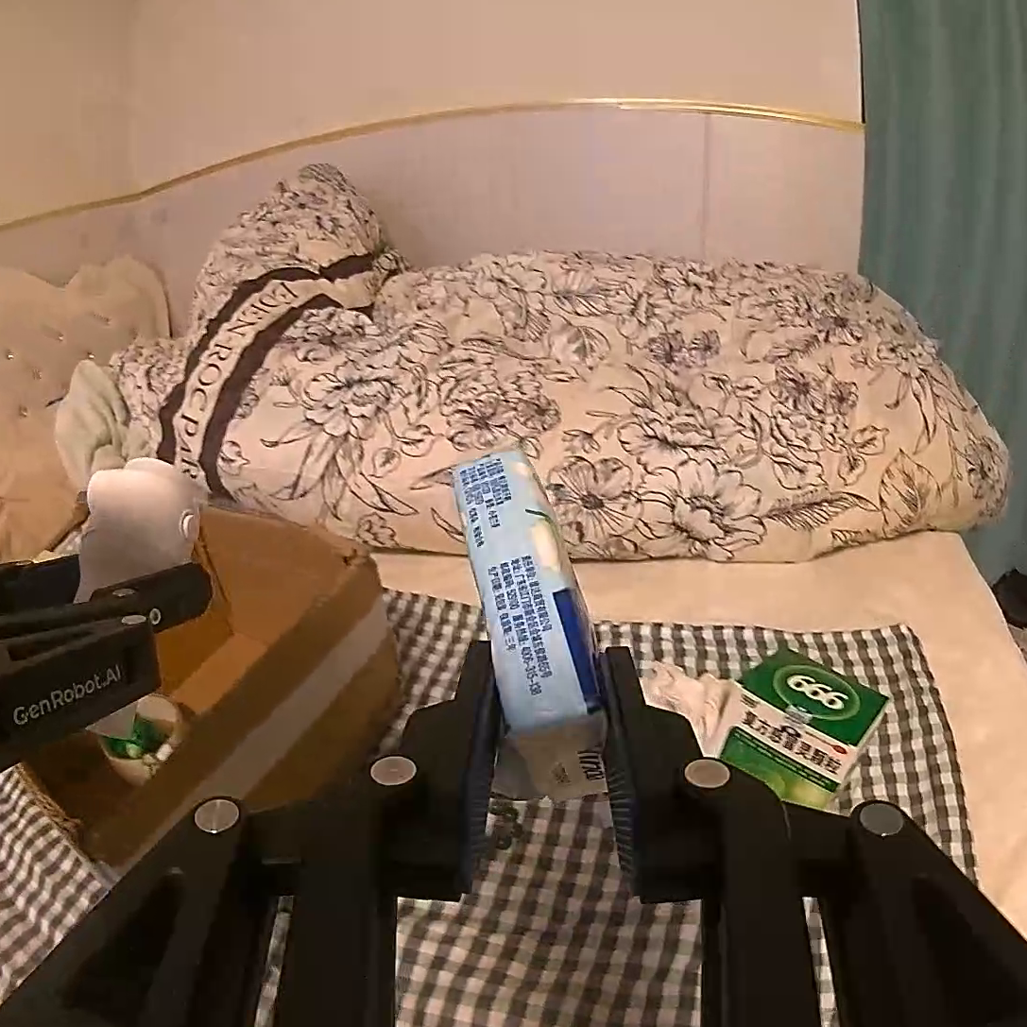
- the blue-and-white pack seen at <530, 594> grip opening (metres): 0.019
